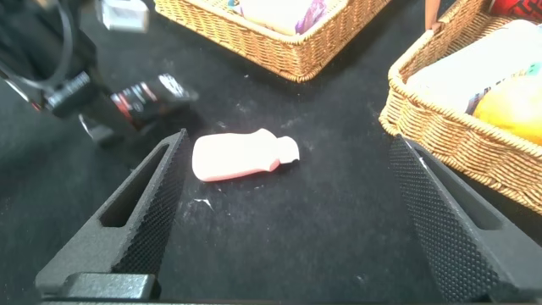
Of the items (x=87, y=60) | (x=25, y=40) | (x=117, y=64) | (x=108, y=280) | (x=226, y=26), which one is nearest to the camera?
(x=108, y=280)

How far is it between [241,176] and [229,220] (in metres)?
0.05

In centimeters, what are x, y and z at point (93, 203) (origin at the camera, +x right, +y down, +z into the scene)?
(-21.7, 6.0, 33.7)

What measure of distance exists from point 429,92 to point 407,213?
11.5cm

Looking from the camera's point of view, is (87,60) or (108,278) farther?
(87,60)

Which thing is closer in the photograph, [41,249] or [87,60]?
[87,60]

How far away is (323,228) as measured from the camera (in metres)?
0.27

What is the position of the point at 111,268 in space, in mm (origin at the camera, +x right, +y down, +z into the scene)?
(-39, 28, 68)

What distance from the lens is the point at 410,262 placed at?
0.23 meters

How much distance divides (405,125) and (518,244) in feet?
0.76

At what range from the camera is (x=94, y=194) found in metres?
0.34

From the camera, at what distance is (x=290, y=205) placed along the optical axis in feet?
0.93

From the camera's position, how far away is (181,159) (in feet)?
0.38

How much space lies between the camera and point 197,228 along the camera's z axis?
292 millimetres

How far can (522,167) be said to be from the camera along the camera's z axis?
220 millimetres

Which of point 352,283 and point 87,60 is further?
point 87,60

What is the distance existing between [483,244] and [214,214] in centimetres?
25.8

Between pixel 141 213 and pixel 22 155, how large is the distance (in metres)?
0.47

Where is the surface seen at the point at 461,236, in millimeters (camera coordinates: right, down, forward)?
(52, 22, 74)

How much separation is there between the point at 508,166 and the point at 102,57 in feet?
1.99

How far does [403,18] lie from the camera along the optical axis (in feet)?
1.28

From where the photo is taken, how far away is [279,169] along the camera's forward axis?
30.8 cm

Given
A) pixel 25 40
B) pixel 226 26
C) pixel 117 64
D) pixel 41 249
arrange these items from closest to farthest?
pixel 25 40, pixel 41 249, pixel 226 26, pixel 117 64
